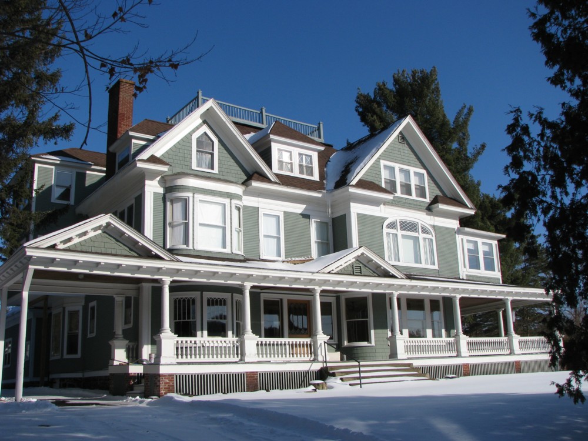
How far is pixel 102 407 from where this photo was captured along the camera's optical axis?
13211 millimetres

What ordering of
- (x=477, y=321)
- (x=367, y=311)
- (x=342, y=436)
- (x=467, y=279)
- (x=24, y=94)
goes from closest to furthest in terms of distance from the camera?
(x=342, y=436)
(x=24, y=94)
(x=367, y=311)
(x=467, y=279)
(x=477, y=321)

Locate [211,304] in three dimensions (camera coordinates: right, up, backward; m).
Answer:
(-2.66, -2.73, -19.73)

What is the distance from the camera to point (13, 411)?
11.7 m

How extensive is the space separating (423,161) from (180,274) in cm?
1347

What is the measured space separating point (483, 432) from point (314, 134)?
80.7 feet

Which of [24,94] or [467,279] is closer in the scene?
[24,94]

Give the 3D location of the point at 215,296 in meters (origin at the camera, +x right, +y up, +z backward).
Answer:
(-2.54, -2.44, -19.70)

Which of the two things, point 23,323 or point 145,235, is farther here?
point 145,235

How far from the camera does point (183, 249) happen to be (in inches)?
778

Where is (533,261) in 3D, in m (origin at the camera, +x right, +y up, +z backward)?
(17.10, -2.97, -43.59)

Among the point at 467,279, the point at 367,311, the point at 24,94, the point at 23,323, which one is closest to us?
the point at 23,323

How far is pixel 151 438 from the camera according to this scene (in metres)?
8.56

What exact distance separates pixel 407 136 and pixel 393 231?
4558 millimetres

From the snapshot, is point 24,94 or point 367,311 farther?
point 367,311

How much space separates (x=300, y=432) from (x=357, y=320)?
13.3 meters

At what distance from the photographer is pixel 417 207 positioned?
25547 millimetres

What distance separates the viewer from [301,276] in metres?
19.0

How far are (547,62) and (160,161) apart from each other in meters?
13.2

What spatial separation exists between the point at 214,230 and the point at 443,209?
1041cm

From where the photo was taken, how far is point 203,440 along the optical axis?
338 inches

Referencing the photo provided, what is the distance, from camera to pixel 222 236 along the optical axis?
20.6 m

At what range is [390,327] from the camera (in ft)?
75.6
